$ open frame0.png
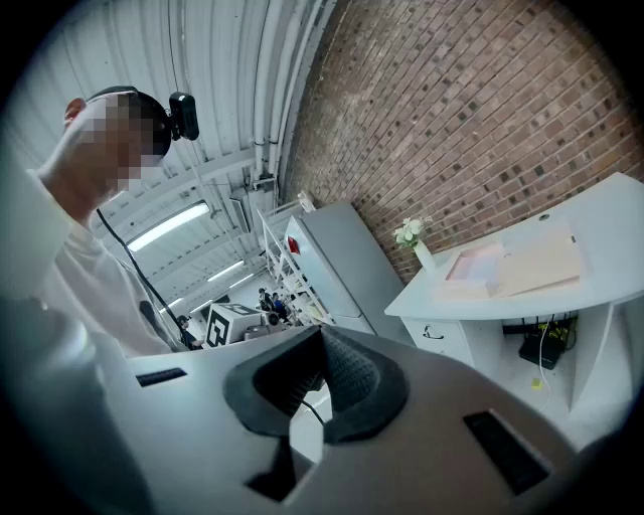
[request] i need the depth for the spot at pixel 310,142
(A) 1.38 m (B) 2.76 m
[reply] (A)
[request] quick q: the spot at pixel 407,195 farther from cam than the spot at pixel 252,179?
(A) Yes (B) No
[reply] (B)
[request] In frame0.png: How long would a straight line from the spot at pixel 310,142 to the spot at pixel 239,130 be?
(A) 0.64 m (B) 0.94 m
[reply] (B)
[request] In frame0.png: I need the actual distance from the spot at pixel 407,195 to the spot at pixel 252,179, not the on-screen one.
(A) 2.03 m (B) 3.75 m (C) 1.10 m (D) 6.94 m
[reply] (A)
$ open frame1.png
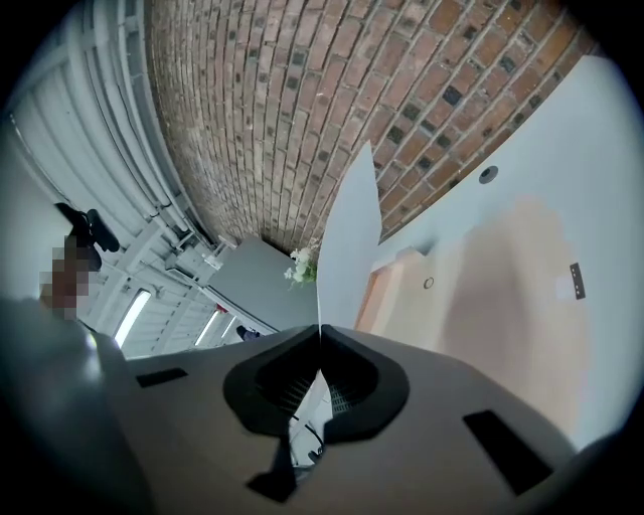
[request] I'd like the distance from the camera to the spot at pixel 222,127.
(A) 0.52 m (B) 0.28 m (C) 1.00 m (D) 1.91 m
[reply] (A)
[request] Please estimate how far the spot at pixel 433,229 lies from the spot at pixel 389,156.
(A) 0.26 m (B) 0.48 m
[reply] (A)
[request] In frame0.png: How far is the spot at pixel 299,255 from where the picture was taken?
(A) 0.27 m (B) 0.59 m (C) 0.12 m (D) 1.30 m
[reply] (D)
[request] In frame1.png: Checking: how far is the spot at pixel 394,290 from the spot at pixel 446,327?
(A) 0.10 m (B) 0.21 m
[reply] (B)
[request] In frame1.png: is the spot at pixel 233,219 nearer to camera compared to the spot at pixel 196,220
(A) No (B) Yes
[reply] (B)
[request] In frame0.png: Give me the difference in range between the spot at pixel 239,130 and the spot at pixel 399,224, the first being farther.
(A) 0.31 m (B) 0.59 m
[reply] (A)
